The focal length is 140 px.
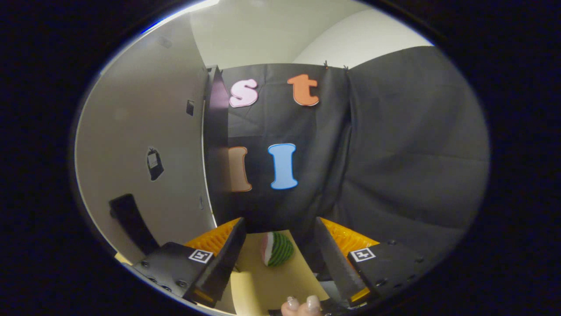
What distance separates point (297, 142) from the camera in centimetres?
74.3

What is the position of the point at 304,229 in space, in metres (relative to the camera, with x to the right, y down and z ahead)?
(0.129, 0.488, 0.839)

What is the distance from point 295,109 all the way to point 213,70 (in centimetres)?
50.8

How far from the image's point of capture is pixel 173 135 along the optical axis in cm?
18.1

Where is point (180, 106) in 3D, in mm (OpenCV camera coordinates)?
(-187, -117, 187)

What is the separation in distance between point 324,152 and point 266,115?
374mm

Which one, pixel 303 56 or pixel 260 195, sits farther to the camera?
pixel 303 56

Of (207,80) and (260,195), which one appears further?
(260,195)

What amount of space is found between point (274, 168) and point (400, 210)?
26.31 inches

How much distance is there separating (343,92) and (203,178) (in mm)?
821

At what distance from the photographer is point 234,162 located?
734 millimetres

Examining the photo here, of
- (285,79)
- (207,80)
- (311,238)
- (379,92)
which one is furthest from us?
(311,238)

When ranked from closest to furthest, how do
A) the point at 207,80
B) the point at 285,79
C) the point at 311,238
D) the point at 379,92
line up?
the point at 207,80 → the point at 379,92 → the point at 285,79 → the point at 311,238

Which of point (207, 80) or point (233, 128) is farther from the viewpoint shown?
point (233, 128)

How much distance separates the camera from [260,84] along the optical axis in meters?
0.673

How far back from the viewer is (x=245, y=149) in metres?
0.729

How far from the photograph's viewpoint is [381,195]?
54.0 cm

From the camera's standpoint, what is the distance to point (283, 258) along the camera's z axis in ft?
1.645

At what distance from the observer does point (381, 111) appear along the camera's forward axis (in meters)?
0.520

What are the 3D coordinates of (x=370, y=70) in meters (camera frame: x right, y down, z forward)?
(0.467, -0.577, 0.508)

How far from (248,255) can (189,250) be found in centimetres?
70.3

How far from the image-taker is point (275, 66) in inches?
25.84

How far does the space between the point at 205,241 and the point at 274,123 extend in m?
0.701
